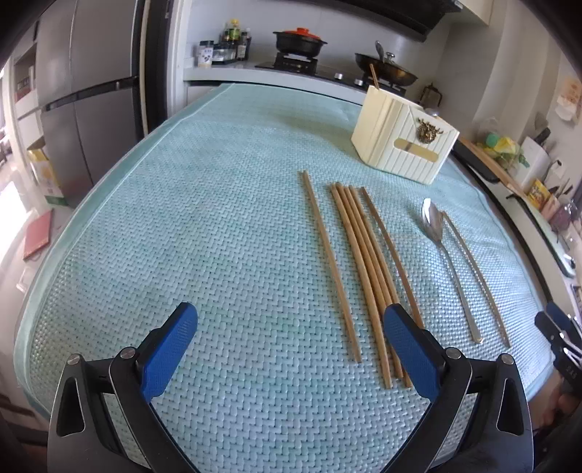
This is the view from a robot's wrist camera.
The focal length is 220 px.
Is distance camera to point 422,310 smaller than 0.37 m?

Yes.

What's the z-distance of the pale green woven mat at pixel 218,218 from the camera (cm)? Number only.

20

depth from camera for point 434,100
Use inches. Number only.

36

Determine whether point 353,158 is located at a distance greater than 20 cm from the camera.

Yes.

